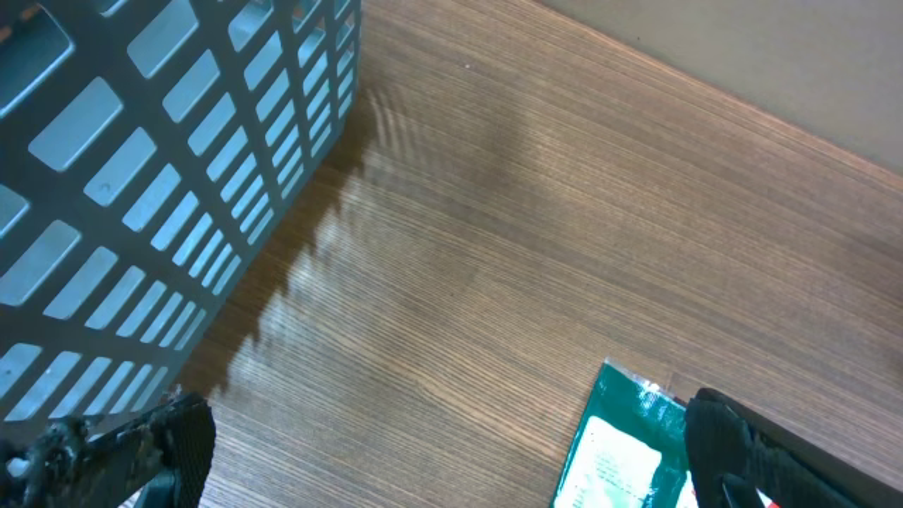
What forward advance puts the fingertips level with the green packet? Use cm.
approximately 13.9 centimeters

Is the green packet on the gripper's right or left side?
right

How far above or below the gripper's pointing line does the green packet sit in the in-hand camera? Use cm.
down by 18.5 centimeters

